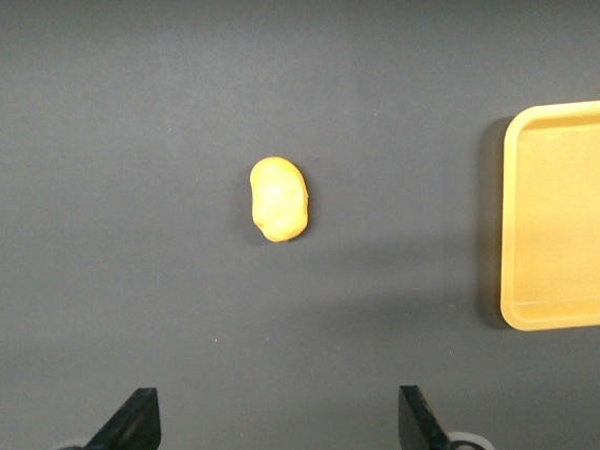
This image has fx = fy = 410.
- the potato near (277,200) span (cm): 9.2
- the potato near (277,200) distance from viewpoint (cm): 43.9
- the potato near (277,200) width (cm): 6.2
